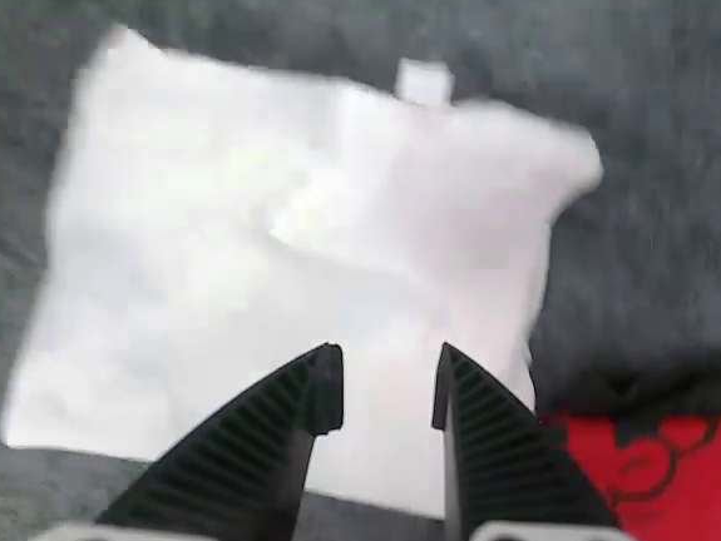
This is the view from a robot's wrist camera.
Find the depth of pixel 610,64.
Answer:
Roughly 19.4 cm from the viewpoint.
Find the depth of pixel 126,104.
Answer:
Roughly 18.9 cm from the viewpoint.
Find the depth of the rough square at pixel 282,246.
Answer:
Roughly 20.3 cm from the viewpoint.
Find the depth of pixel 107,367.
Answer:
Roughly 21.0 cm from the viewpoint.
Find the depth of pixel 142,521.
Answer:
Roughly 8.0 cm from the viewpoint.
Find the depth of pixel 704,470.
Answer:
Roughly 19.2 cm from the viewpoint.
